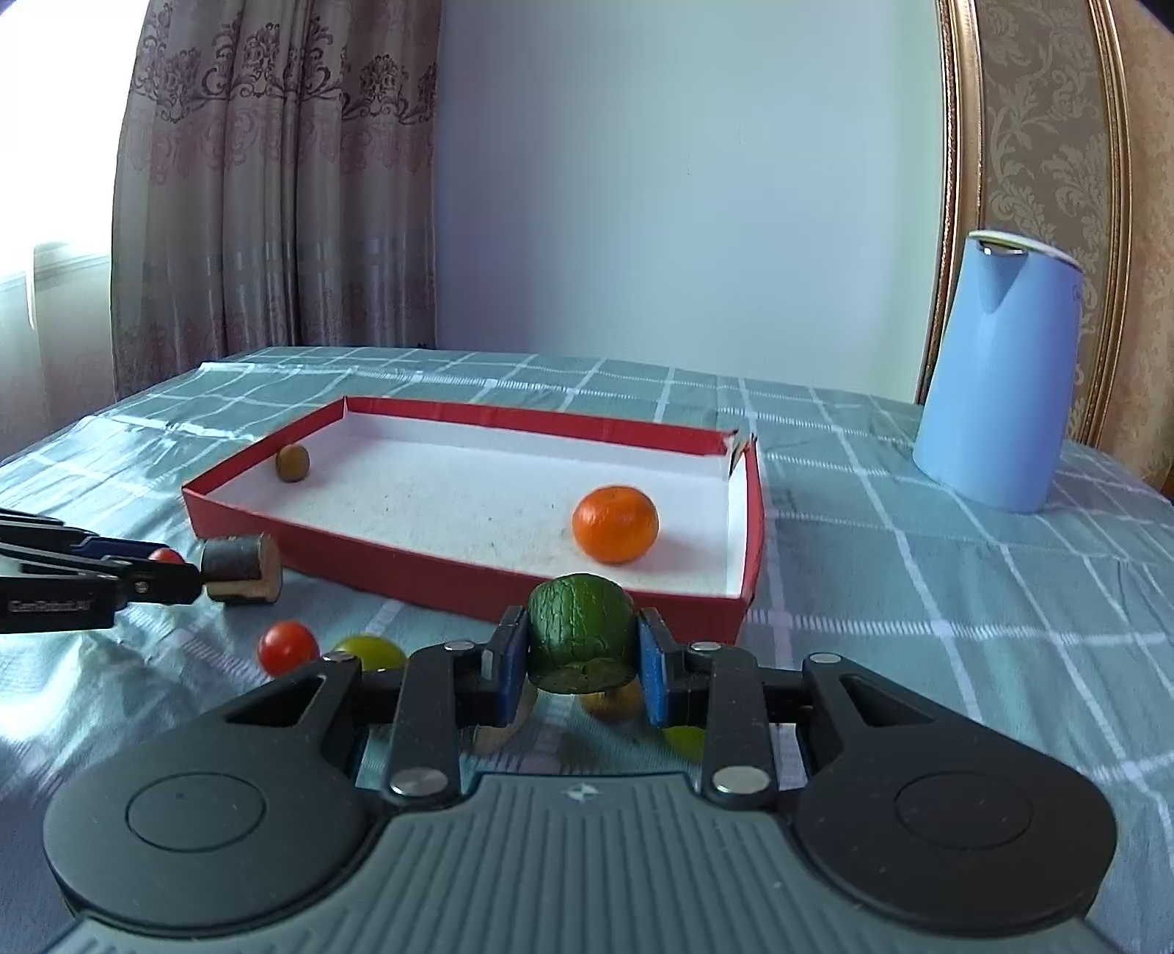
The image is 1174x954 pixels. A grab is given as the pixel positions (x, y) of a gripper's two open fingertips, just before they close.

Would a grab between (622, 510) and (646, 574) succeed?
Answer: Yes

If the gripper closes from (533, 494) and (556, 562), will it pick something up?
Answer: No

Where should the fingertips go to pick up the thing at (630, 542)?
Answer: [[535, 523], [697, 539]]

